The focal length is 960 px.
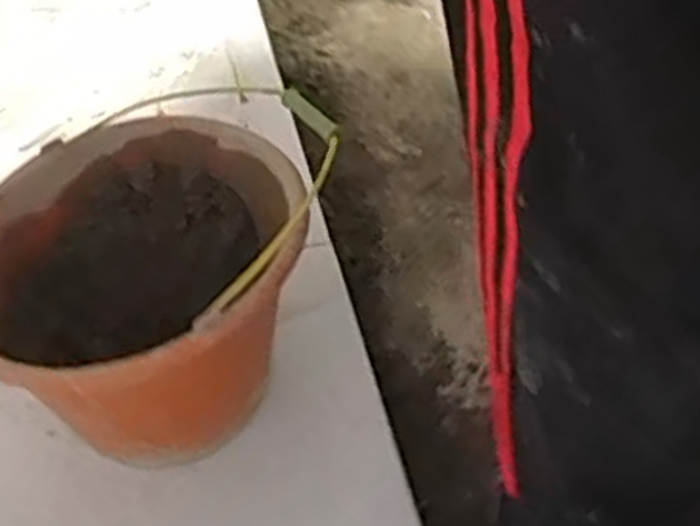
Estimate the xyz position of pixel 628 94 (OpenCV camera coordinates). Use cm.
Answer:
(12.0, -7.4, 42.6)

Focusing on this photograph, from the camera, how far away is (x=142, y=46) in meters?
1.258

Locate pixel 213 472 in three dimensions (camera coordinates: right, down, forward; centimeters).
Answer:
(-12.0, 17.7, 84.2)

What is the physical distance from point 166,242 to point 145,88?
0.406 metres

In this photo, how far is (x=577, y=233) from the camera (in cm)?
43.9

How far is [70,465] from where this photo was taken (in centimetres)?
83.4

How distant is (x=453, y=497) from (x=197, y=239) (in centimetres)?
31.1

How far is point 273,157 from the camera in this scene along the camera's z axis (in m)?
0.789

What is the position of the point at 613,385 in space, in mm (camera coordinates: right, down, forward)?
(114, 52, 446)

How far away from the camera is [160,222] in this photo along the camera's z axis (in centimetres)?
87.6

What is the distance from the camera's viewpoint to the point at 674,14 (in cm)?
41.5

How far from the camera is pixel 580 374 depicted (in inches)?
17.88

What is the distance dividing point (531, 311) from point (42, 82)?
0.935 meters

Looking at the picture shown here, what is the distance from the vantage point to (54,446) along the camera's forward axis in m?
0.848

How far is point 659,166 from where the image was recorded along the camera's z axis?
432mm

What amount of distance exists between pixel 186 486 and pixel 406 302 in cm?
30.1

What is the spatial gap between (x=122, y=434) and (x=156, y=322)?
11.4cm
